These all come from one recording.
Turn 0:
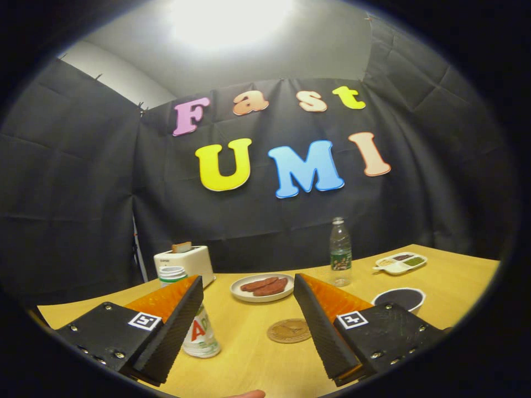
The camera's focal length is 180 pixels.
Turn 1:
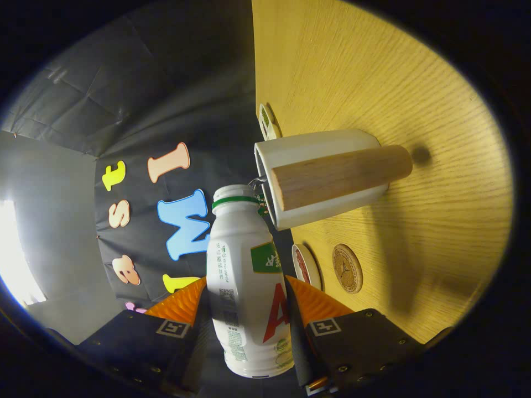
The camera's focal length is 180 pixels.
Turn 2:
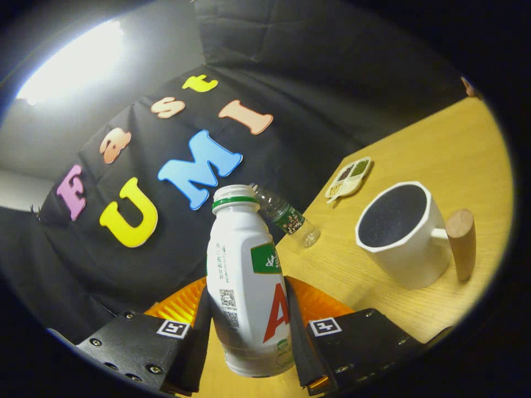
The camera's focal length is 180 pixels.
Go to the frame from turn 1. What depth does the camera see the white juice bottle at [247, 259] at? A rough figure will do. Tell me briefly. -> Maybe 10 centimetres.
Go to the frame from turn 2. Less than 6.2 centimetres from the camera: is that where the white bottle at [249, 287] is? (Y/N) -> N
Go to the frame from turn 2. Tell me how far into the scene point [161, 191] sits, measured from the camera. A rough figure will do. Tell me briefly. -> Somewhere near 69 centimetres.
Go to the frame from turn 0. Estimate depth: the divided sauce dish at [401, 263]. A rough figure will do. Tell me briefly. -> I'd say 38 centimetres.
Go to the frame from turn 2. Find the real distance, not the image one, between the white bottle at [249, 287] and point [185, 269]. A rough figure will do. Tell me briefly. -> approx 66 centimetres
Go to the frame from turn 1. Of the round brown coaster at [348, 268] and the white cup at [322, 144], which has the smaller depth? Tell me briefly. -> The white cup sits closer.
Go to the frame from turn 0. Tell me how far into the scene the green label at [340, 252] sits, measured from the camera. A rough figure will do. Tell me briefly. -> Around 41 centimetres.
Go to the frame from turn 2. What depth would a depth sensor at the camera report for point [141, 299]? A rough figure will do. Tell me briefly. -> The depth is 53 centimetres.
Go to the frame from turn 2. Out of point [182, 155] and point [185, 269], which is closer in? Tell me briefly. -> Point [185, 269], it seems.
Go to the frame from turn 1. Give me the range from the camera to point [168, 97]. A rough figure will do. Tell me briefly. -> Looks like 66 centimetres.
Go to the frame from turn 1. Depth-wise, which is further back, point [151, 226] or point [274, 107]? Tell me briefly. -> Probably point [151, 226].
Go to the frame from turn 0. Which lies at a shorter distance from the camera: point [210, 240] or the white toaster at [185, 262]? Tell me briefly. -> It looks like the white toaster at [185, 262] is nearer.
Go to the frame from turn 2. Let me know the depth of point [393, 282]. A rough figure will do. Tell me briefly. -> Looks like 14 centimetres.
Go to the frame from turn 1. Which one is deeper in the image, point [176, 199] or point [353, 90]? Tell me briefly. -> Point [176, 199], it's more distant.
